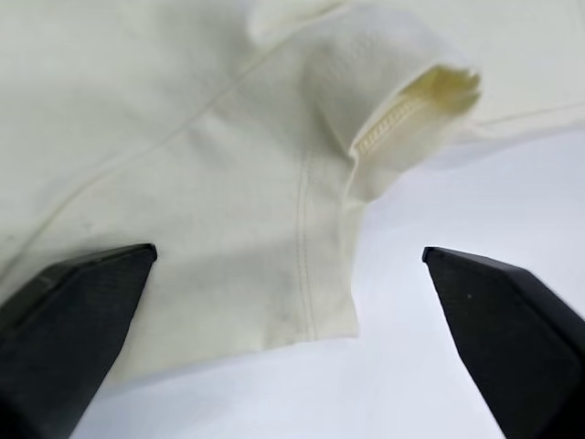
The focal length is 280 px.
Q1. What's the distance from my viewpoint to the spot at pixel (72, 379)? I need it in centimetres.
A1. Approx. 6.4 centimetres.

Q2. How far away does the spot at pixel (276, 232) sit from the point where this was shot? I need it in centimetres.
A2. Approx. 10.3 centimetres.

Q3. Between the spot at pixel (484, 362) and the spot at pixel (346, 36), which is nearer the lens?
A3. The spot at pixel (484, 362).

